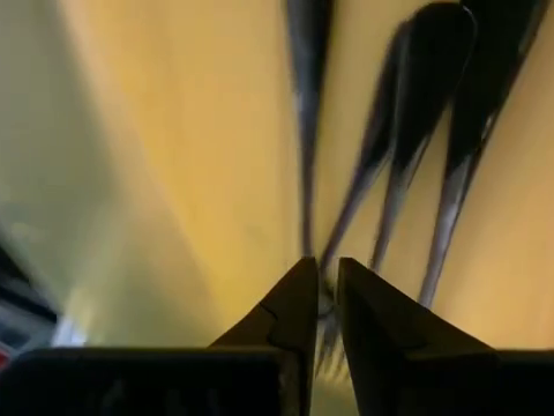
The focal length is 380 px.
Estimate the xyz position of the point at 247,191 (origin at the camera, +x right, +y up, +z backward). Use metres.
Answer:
(-0.013, 0.007, -0.165)

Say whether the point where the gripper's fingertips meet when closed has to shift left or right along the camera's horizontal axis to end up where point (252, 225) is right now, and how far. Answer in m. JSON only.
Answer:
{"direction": "left", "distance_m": 0.027}

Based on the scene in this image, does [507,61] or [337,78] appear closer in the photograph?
[507,61]

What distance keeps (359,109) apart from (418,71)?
21 millimetres

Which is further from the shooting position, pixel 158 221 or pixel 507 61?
pixel 158 221

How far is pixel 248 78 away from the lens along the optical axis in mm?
131

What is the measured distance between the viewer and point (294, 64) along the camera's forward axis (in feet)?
0.396

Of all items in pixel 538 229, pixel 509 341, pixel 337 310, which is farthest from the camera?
pixel 337 310

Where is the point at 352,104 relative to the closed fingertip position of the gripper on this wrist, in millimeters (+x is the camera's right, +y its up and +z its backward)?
(9, 52, -11)

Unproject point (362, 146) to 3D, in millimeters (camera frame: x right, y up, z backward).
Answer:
(29, 21, -126)

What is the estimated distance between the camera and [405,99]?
111 millimetres

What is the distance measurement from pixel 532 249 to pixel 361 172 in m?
0.062

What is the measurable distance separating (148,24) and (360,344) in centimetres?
13.0

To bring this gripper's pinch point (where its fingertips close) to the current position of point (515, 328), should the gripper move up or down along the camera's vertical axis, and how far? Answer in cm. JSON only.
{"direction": "down", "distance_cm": 2.8}

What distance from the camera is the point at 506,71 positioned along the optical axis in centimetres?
9.5

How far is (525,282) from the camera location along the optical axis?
12.8 centimetres

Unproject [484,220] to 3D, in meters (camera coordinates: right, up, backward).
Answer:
(0.069, -0.004, -0.122)

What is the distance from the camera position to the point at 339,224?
15.1cm

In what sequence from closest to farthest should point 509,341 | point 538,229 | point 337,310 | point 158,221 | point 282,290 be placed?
point 282,290 < point 538,229 < point 509,341 < point 337,310 < point 158,221

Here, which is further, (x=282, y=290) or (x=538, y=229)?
(x=538, y=229)

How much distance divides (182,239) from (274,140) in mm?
95

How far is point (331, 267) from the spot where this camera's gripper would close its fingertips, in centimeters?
5.9

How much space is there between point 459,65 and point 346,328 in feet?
0.253

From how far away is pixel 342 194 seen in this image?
0.142 m

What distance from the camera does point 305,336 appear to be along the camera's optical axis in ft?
0.217

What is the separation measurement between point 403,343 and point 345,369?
0.522ft

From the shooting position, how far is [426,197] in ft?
0.415
